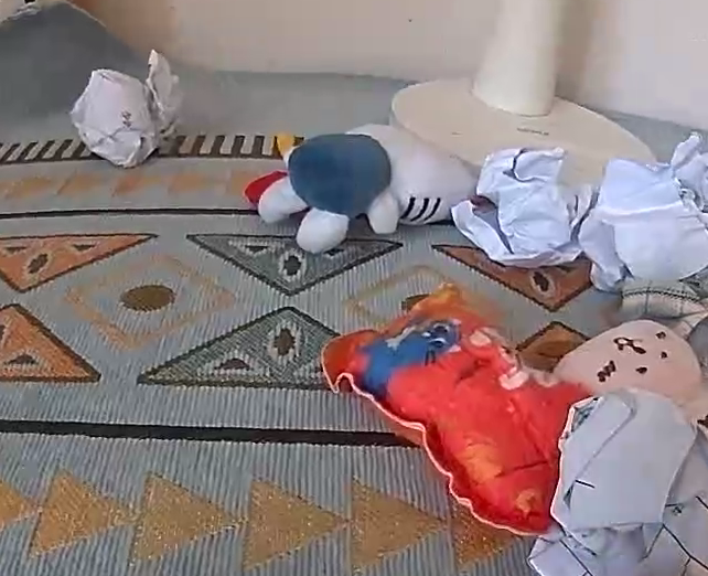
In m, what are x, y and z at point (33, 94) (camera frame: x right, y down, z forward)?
(-0.179, -0.120, 0.352)

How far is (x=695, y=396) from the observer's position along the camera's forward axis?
0.583ft

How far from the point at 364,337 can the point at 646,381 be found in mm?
85

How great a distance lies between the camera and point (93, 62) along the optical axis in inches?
14.72

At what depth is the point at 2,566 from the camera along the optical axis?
0.455 feet

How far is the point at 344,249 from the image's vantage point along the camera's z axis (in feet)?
0.89

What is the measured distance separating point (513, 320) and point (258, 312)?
0.303 feet

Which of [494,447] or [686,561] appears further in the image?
[494,447]

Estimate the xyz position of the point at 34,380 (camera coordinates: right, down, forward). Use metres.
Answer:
(-0.099, 0.026, 0.194)

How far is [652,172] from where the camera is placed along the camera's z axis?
248 mm

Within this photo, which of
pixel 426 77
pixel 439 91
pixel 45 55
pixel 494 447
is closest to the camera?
pixel 494 447

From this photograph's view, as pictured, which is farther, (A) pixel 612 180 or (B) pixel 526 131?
(B) pixel 526 131

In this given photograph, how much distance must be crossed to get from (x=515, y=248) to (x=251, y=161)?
0.472 ft

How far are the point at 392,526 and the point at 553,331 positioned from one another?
0.11 meters

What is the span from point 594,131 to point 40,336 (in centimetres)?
32.8

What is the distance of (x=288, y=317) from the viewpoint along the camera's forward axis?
0.759 ft

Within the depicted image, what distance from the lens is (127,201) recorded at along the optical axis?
292 millimetres

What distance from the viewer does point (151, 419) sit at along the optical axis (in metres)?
0.19

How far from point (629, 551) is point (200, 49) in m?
0.41

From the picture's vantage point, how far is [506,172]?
26.4 cm

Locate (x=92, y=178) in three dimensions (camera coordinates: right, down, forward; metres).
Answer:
(-0.124, -0.057, 0.309)

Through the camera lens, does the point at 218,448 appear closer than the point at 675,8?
Yes

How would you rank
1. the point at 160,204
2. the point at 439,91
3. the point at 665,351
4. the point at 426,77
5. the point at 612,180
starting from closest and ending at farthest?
the point at 665,351
the point at 612,180
the point at 160,204
the point at 439,91
the point at 426,77
